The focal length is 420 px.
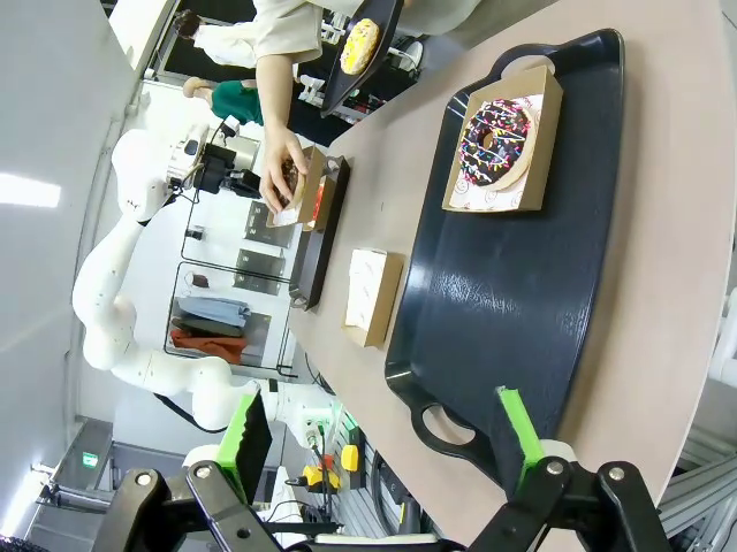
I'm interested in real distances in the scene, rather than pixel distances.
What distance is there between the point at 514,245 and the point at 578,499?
1.044ft

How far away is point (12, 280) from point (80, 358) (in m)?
1.915

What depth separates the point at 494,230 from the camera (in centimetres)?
40.9

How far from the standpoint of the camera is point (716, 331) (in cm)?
18.7

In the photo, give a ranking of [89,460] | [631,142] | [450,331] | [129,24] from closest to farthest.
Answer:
[631,142]
[450,331]
[129,24]
[89,460]

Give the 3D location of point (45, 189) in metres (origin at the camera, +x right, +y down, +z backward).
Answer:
(-2.343, -0.698, -2.329)

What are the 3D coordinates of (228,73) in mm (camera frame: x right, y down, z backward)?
(-1482, -2245, -3857)

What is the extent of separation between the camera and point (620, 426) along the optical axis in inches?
9.41

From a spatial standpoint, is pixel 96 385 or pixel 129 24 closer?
pixel 129 24

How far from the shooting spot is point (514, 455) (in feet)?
0.335

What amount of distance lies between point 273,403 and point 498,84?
96.8cm

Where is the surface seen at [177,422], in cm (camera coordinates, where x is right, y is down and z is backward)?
(-212.7, 152.8, -415.9)

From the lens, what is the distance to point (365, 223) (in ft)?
2.583

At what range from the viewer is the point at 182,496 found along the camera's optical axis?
0.088m

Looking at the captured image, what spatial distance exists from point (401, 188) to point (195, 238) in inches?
148.19

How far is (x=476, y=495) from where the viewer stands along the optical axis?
0.355 m

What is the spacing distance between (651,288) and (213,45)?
2.516m

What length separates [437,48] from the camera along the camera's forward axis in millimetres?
2663

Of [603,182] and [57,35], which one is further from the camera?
[57,35]

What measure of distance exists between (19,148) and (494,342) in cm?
279.3

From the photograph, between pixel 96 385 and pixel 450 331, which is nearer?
pixel 450 331

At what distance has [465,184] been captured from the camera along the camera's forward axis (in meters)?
0.421

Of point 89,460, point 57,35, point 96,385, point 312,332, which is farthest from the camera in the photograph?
point 96,385
